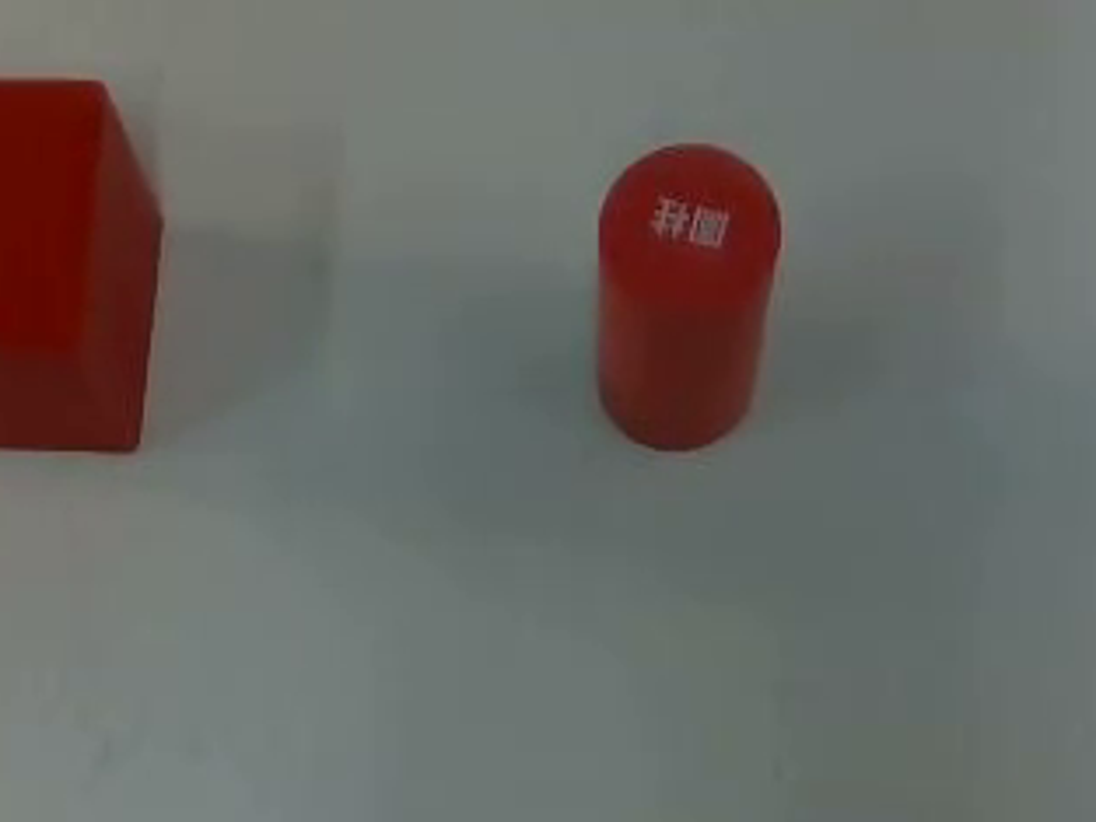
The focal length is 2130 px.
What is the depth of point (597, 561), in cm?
38.8
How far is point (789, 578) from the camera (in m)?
0.386
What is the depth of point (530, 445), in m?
0.395
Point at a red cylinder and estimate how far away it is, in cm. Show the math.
Location: (691, 222)
Endpoints: (600, 299), (768, 299)
Span in the image = 768 - 600 = 168 px
True span ≈ 2.7 cm
Depth = focal length · true span / span in the image = 2130 · 2.7 / 168 = 34.2 cm
